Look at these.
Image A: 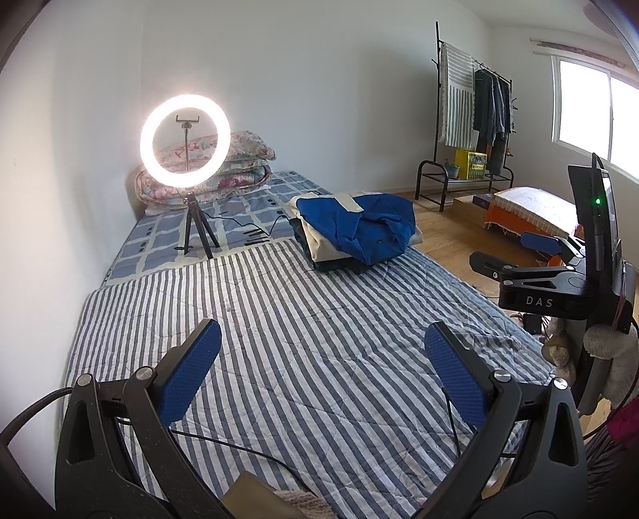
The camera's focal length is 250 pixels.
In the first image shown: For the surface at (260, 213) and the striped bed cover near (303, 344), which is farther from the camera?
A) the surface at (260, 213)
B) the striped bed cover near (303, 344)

A)

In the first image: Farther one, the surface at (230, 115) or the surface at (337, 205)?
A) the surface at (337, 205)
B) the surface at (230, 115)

B)

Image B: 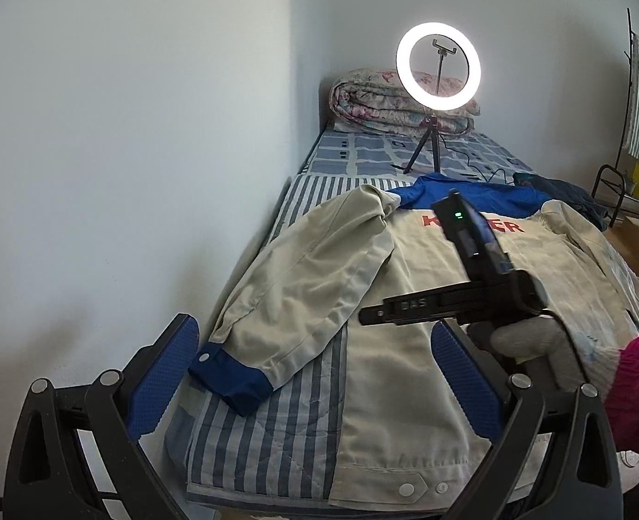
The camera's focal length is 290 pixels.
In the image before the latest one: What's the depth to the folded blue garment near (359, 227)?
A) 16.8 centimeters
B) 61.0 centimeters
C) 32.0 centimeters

B)

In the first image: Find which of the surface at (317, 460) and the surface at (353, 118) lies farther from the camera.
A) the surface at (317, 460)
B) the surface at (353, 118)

B)

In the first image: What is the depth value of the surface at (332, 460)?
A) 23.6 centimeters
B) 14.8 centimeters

A)

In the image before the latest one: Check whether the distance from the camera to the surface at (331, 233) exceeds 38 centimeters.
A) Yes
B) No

A)

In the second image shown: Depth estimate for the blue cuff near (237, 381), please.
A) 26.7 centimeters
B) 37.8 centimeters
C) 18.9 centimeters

A)

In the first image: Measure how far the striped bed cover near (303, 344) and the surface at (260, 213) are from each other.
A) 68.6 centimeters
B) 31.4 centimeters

A)

